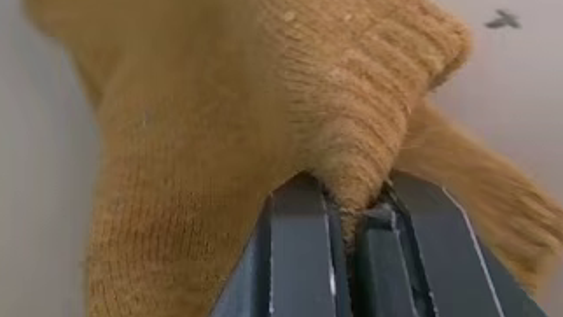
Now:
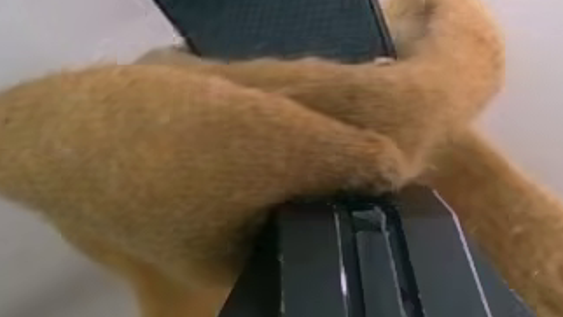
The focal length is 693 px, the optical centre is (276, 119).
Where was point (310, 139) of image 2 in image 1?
moved
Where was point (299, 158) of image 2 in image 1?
moved
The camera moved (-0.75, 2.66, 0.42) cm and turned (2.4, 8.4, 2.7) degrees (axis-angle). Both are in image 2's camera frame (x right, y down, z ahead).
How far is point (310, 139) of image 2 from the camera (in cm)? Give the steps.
Match in image 1: it moved, so can't triangulate
Estimated depth ≈ 8.0 cm
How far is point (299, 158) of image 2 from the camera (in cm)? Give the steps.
Match in image 1: it moved, so can't triangulate
Estimated depth ≈ 7.9 cm
